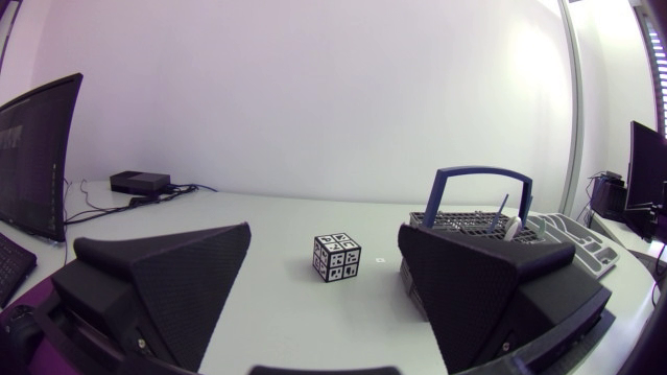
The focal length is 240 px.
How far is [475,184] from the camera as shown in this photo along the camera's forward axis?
0.857 meters

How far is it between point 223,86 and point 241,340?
0.752 metres

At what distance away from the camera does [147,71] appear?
0.637 meters

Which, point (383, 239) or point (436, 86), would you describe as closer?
point (383, 239)

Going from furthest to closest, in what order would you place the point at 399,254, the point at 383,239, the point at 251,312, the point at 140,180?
the point at 140,180, the point at 383,239, the point at 399,254, the point at 251,312

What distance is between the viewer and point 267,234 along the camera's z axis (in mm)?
520

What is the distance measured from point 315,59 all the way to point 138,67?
0.748 metres

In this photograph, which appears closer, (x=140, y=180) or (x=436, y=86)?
(x=140, y=180)

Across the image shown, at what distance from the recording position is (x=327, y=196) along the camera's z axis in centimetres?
82.0

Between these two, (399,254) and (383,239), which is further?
(383,239)

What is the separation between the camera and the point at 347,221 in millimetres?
642

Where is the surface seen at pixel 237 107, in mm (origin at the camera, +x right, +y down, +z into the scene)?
(-323, -268, 717)

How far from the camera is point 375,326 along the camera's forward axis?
281 mm

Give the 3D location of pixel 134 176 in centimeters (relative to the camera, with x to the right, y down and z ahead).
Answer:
(-71.1, -2.6, 62.6)

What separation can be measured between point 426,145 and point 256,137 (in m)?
0.597

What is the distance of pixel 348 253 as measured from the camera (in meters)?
0.375

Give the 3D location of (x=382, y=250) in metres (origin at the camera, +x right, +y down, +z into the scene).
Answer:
(0.107, 0.138, 0.499)

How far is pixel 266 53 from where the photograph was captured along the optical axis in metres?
0.676

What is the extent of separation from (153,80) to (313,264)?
886mm

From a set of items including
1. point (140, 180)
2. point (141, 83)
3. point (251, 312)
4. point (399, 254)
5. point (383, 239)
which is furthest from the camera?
point (141, 83)

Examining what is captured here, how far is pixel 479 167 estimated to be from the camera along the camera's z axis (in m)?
0.307

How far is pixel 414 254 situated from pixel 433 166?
80.7 cm

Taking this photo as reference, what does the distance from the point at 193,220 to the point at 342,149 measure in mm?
511
